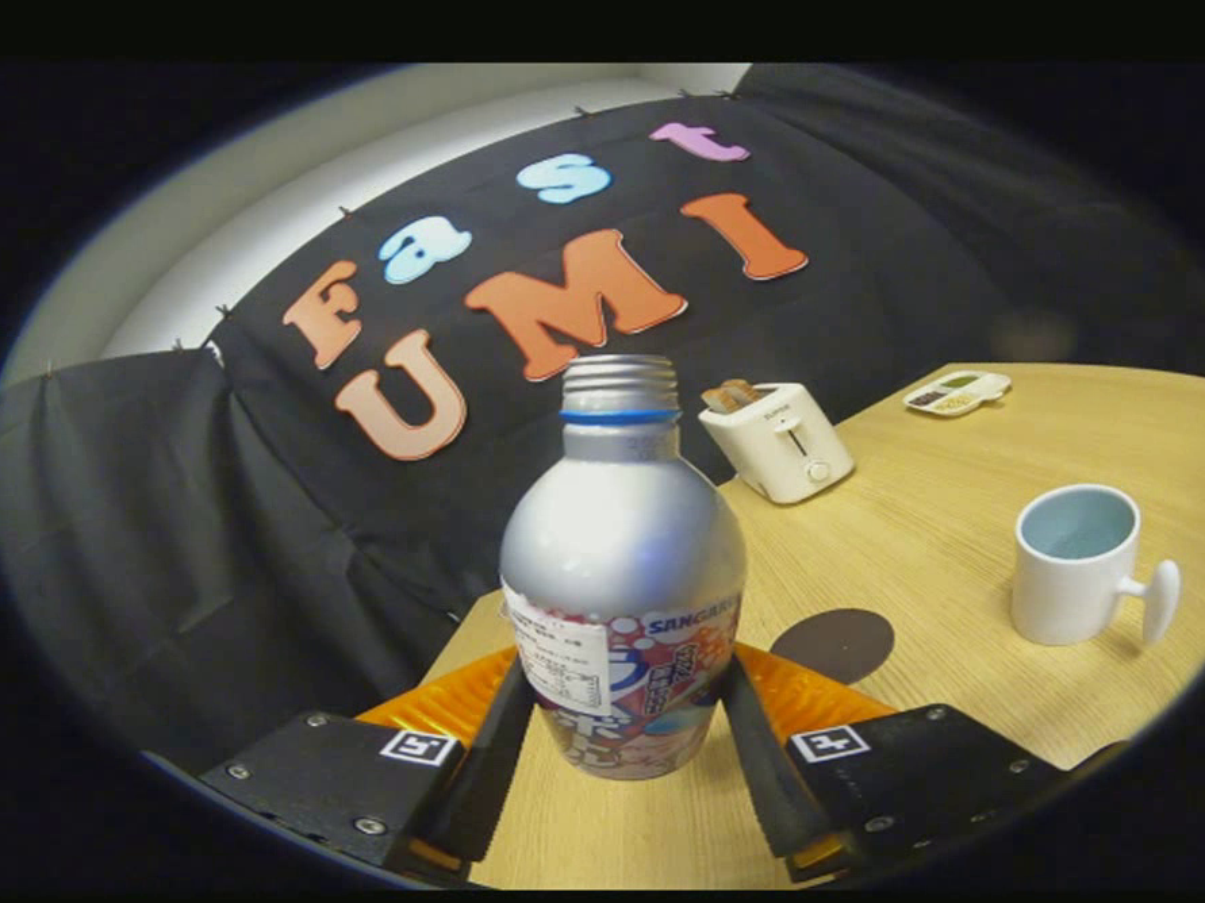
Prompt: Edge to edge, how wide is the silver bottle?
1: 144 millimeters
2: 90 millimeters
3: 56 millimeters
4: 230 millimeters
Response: 3

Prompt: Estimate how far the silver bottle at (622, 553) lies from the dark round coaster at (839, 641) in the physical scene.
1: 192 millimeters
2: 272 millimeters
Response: 2

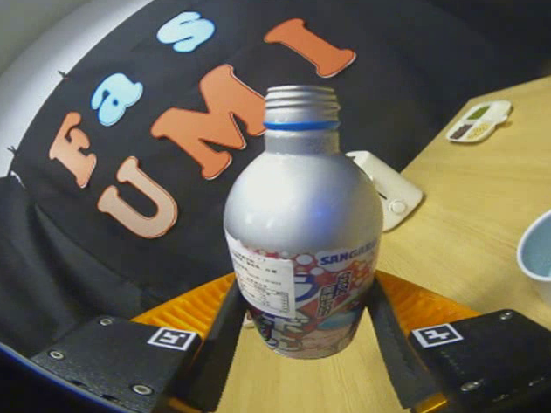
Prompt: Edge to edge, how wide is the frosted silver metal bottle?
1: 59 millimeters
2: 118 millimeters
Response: 1

